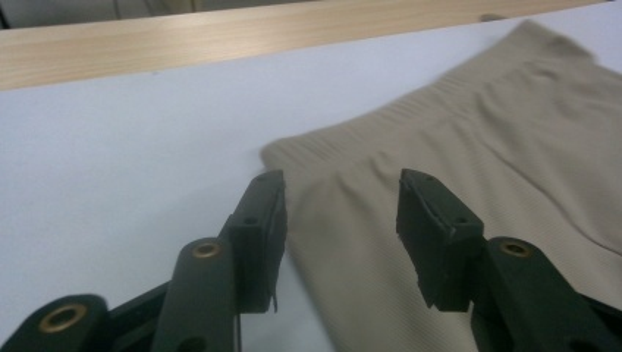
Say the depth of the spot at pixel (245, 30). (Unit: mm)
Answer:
About 260 mm
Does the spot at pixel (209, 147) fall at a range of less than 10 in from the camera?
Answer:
Yes
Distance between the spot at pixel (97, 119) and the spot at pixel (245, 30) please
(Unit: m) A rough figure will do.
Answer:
About 0.15 m
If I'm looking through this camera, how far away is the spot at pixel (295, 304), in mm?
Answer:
About 117 mm
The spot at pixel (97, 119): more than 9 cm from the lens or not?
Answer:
Yes
